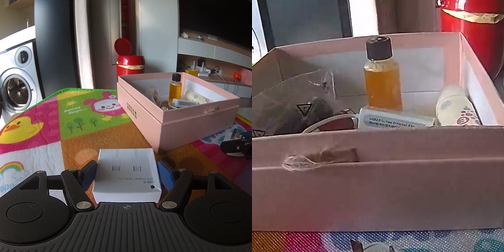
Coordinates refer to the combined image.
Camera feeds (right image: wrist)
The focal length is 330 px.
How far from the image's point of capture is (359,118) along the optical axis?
0.266 meters

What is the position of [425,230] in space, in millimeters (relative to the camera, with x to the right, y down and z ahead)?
(28, 60, 184)

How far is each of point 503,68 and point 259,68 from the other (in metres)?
1.453

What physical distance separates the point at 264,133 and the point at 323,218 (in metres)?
0.098

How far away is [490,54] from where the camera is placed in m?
1.121

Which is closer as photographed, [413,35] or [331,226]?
[331,226]

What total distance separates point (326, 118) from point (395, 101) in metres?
0.059

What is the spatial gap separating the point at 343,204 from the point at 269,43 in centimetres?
129.2

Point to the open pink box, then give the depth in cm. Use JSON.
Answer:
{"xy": [338, 185], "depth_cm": 17.1}

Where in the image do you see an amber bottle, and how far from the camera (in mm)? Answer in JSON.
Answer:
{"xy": [383, 79], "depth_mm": 270}

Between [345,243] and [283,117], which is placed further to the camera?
[283,117]

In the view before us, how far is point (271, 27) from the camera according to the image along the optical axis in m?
1.282

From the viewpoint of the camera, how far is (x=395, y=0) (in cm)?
131.0

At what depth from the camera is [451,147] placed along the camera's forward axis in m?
0.156

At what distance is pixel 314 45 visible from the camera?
1.102 feet

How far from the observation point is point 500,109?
17.1 cm

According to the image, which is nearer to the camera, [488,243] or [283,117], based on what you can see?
[488,243]

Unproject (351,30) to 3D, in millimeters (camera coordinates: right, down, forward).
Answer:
(-102, -366, 1227)

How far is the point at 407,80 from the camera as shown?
13.65 inches
